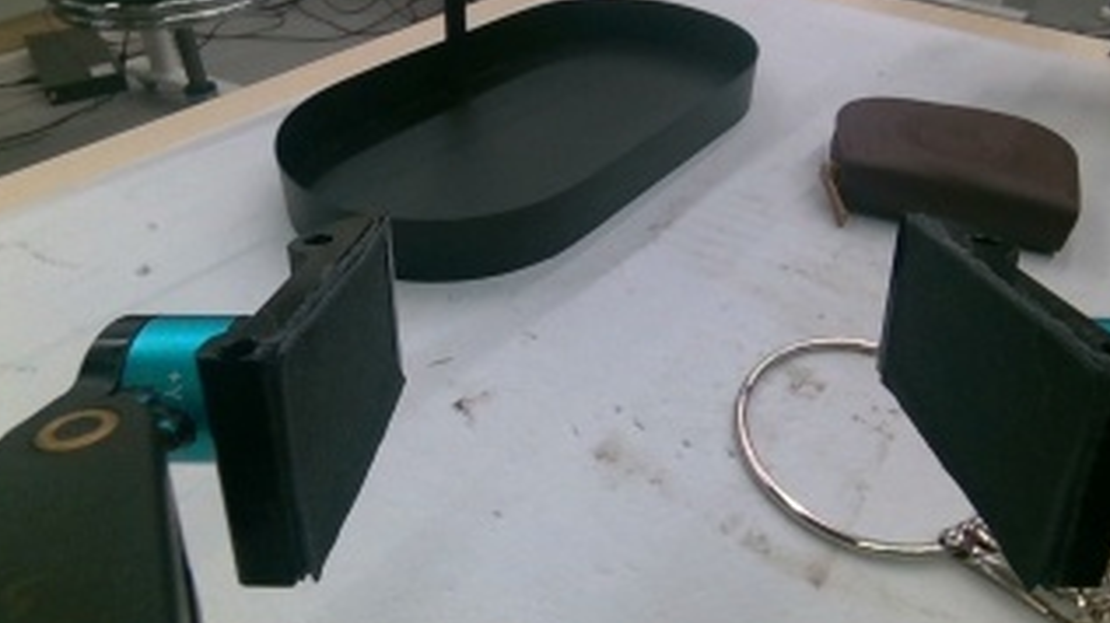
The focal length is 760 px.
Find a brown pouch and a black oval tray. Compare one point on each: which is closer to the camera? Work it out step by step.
Brown pouch: at (975, 166), depth ≈ 33.0 cm
Black oval tray: at (505, 134), depth ≈ 40.8 cm
Compare the depths: 33.0 < 40.8
Answer: brown pouch
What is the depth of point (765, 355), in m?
0.274
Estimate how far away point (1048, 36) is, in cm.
55.0
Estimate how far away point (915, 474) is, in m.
0.233
